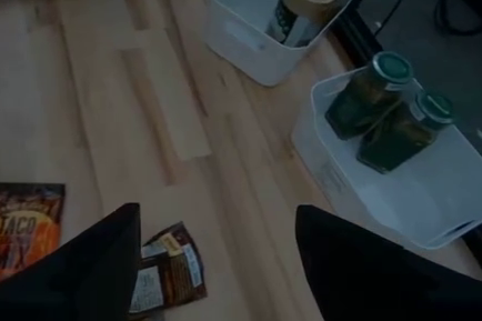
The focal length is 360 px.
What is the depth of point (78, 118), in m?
0.425
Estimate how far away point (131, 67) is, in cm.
46.9
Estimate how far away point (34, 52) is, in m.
0.460
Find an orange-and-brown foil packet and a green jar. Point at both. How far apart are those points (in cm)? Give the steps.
Orange-and-brown foil packet: at (17, 237), depth ≈ 34.4 cm
Green jar: at (368, 98), depth ≈ 39.1 cm
Difference in the image plane ≈ 38.6 cm
Depth difference = 39.1 - 34.4 = 4.7 cm
Total distance = sqrt(difference in the image plane^2 + depth difference^2) = sqrt(38.6^2 + 4.7^2) = 38.9 cm
